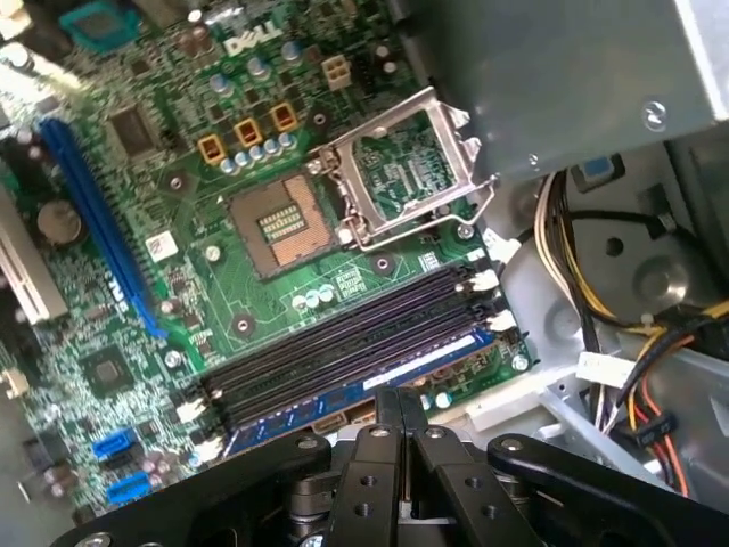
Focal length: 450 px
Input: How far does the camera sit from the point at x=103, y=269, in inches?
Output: Maybe 8.6 inches.
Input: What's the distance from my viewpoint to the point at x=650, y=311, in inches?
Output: 9.4 inches from the camera.
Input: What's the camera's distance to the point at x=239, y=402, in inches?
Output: Roughly 8.7 inches.
